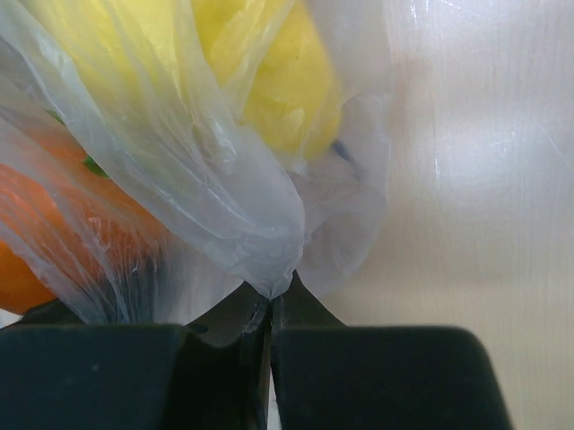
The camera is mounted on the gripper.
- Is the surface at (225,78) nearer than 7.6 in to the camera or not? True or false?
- True
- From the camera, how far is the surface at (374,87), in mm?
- Somewhere near 128 mm.
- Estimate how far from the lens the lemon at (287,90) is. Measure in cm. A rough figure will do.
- I'd estimate 13 cm.
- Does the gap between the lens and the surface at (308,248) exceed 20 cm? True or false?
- False
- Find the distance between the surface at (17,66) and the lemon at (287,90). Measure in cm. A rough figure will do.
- Somewhere around 11 cm.
